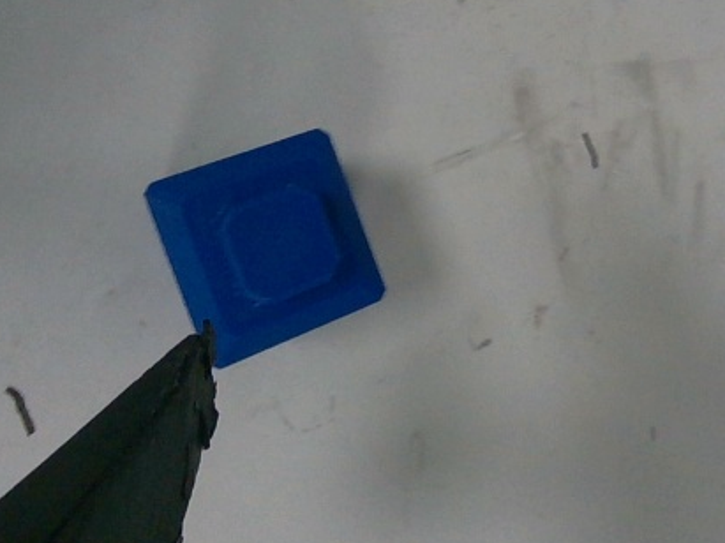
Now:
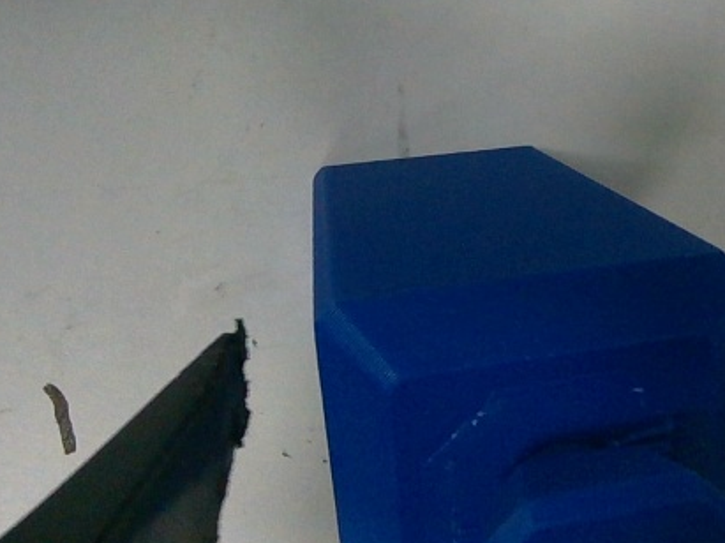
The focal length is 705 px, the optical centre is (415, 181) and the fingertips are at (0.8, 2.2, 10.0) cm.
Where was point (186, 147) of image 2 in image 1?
[71, 208]
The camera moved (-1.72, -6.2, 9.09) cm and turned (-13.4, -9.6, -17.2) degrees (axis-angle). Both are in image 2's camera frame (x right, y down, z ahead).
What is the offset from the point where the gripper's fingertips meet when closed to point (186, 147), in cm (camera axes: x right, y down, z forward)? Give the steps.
In image 1: (71, 208)
Lens distortion: small
Corrected for the turn = (71, 208) rotated by (13.4, 9.6, 17.2) degrees = (229, -37)
Shift in y = -37 − 147 = -184 px
Pixels from centre = -37 − 181 = -218 px
Depth = (focal length × move down − pixels from centre × move ahead) ÷ shift = (705 × (-6.2) − (-218) × 9.09) ÷ (-184) = (-4371 − (-1981.62)) ÷ (-184) = -2389.38 ÷ (-184) = 13.0 cm
Right of the camera = (x − centre x) × depth ÷ focal length = (186 − 415) × 13.0 ÷ 705 = -4.2 cm
Down from the camera = (y − centre y) × depth ÷ focal length = (147 − 181) × 13.0 ÷ 705 = -0.6 cm
From the fingertips = (right, down, depth) − fingertips = (-4.2, -0.6, 13.0) − (0.8, 2.2, 10.0) = (-5.0, -2.8, 3.0) cm
Between the fingers? no
